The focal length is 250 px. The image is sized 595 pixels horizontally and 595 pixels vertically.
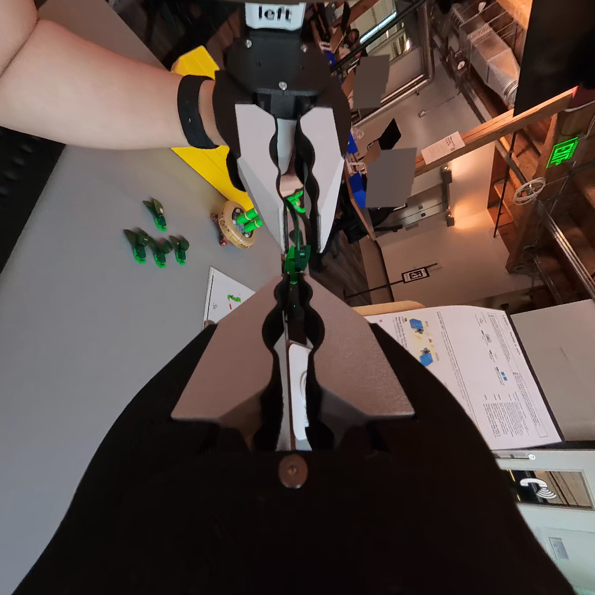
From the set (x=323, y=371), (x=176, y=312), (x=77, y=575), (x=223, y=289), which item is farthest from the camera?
(x=223, y=289)

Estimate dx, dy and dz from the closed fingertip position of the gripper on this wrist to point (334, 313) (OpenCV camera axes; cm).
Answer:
(1.7, 2.0, -5.3)

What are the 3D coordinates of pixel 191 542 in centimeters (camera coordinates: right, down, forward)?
(-1.8, 4.1, 4.1)

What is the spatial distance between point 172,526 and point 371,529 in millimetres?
34

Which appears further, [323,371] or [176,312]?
[176,312]

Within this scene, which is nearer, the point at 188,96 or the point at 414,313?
the point at 188,96

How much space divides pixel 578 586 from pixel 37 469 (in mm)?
5199

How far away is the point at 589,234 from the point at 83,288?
6.146 meters

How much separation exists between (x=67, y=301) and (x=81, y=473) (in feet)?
0.596

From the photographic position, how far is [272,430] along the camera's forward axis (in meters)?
0.503

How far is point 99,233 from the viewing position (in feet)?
1.102

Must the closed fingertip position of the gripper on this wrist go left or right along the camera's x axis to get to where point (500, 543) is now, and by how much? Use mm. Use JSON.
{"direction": "right", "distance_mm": 35}

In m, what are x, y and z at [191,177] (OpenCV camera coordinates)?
(-0.221, -0.250, 0.521)

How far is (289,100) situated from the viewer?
174 mm

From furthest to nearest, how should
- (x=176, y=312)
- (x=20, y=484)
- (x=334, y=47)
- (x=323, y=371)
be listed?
1. (x=334, y=47)
2. (x=176, y=312)
3. (x=20, y=484)
4. (x=323, y=371)

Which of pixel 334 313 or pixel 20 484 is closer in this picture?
pixel 334 313

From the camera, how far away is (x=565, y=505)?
115.73 inches

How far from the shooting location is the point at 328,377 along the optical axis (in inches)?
2.93

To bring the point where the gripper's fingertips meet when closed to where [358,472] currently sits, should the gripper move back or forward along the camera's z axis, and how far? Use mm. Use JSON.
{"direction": "back", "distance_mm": 103}

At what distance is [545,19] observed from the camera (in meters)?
2.032

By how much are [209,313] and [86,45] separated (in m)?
0.350

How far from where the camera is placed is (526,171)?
4403 millimetres

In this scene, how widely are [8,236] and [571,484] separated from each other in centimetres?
493.3

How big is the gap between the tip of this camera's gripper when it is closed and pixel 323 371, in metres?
0.085

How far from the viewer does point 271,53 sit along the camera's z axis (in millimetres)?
173

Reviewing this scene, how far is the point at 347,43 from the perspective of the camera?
398.5cm

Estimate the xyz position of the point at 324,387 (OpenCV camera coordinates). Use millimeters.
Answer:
(8, 26, 71)
